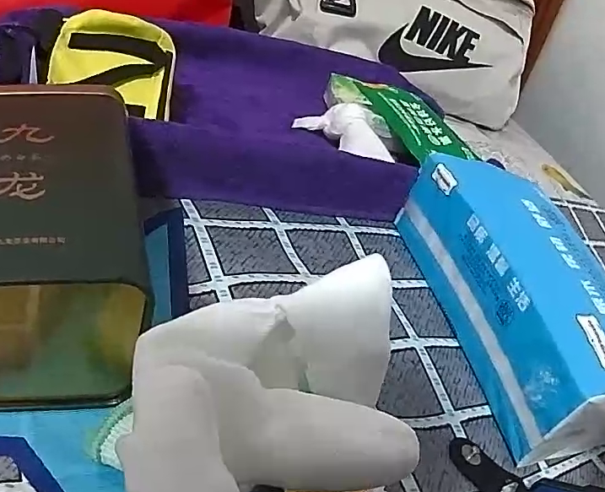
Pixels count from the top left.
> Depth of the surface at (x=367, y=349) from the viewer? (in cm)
I'd estimate 13.4cm.
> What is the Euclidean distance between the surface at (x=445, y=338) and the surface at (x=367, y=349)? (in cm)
About 12.4cm, straight-line.
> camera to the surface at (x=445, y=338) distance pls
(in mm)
I'd say 245mm.
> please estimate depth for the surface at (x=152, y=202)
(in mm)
The surface at (x=152, y=202) sits about 244mm away.
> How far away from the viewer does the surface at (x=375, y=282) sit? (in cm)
Roughly 13.5cm from the viewpoint.
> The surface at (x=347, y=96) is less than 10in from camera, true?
nope
